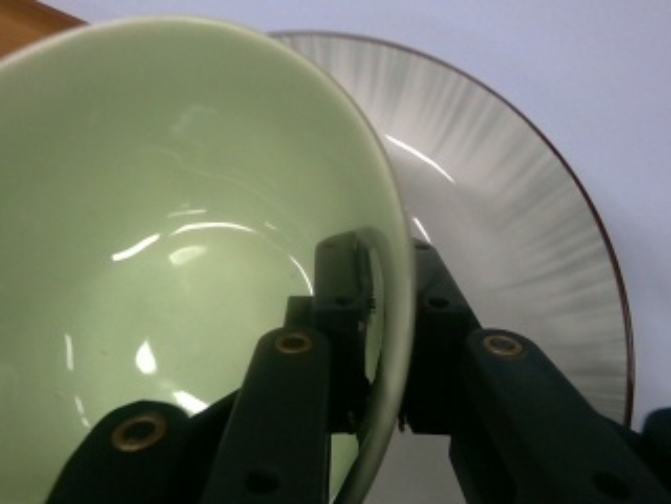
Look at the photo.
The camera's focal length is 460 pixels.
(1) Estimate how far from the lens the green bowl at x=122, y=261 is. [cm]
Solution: 13.9 cm.
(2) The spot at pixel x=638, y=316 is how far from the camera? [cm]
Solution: 13.9 cm.
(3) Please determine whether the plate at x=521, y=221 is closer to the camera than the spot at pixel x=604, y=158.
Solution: Yes.
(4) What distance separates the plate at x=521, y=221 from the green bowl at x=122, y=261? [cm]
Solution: 12.1 cm.
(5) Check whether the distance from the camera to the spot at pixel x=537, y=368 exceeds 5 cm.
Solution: Yes.
